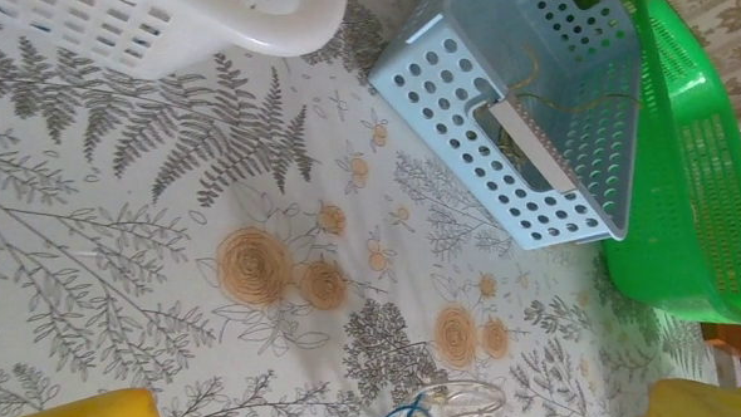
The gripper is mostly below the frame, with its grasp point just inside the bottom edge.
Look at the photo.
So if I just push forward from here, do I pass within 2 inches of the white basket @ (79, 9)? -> No
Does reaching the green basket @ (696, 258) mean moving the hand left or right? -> Right
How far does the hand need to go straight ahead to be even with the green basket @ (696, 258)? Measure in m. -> About 0.283 meters
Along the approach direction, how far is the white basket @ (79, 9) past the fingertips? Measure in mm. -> About 113 millimeters
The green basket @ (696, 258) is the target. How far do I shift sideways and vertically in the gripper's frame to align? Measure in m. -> Right by 0.248 meters, down by 0.124 meters
